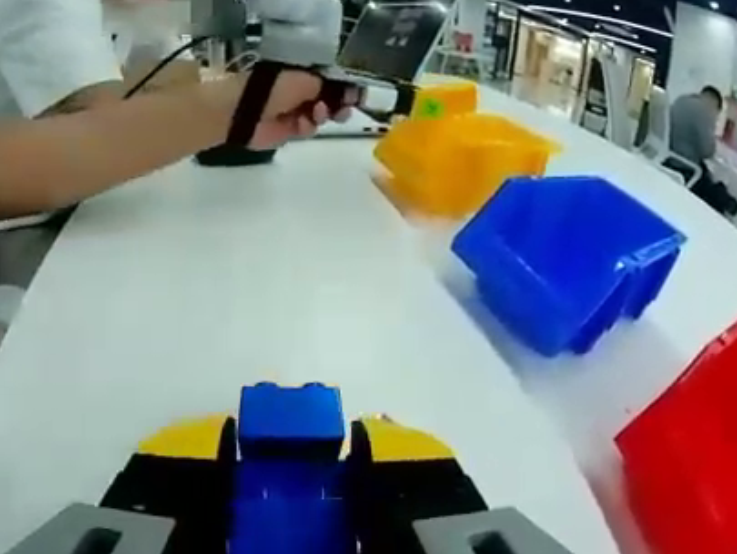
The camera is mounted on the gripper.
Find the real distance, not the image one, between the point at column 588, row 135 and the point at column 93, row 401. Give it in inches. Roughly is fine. ~45 in
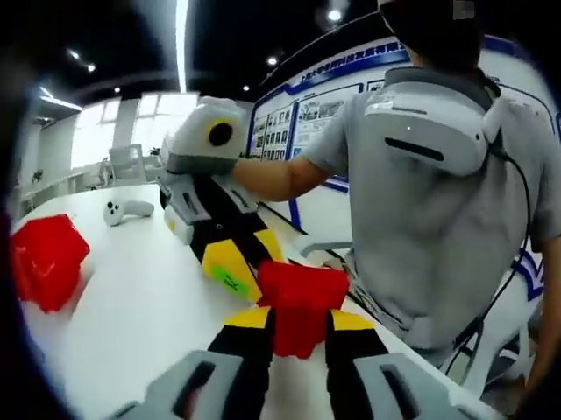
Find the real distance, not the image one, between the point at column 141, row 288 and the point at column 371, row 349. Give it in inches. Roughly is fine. ~9 in
